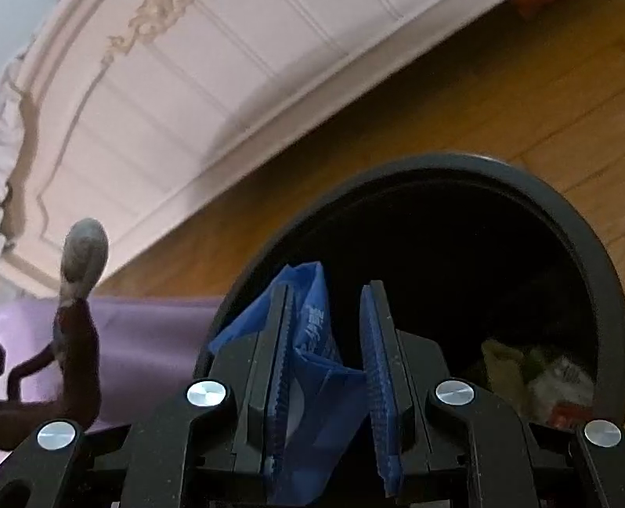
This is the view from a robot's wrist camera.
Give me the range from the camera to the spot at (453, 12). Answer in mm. The spot at (453, 12) sits about 815 mm away.
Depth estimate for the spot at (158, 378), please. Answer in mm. About 331 mm.
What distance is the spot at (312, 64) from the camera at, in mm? I'd say 897 mm.
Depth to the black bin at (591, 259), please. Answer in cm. About 19.4 cm.
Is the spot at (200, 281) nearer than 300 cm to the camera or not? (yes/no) yes
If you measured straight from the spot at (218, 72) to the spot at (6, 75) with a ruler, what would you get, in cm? Roughly 46.2 cm.
